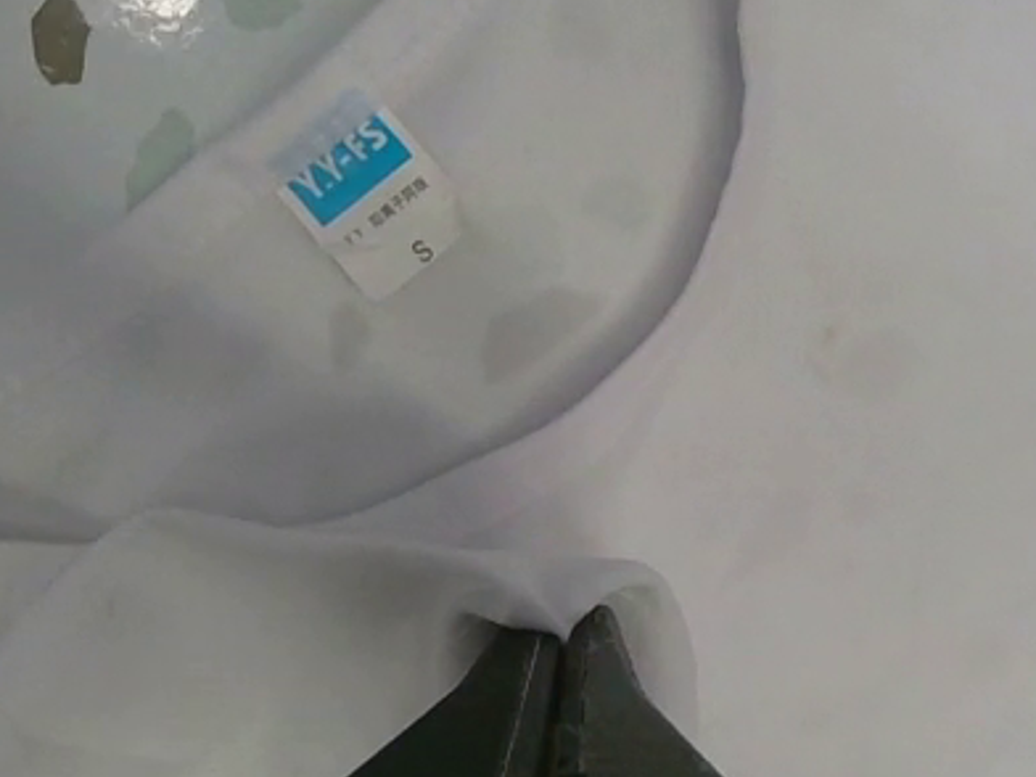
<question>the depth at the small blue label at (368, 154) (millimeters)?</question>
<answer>Around 183 millimeters.</answer>
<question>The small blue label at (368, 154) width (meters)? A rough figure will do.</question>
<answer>Best guess: 0.01 meters.</answer>
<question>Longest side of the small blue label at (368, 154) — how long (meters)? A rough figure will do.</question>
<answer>Estimated 0.02 meters.</answer>
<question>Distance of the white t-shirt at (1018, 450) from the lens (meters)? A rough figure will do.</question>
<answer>Somewhere near 0.26 meters.</answer>
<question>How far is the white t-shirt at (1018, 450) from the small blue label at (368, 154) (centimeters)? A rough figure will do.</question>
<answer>I get 17 centimeters.</answer>
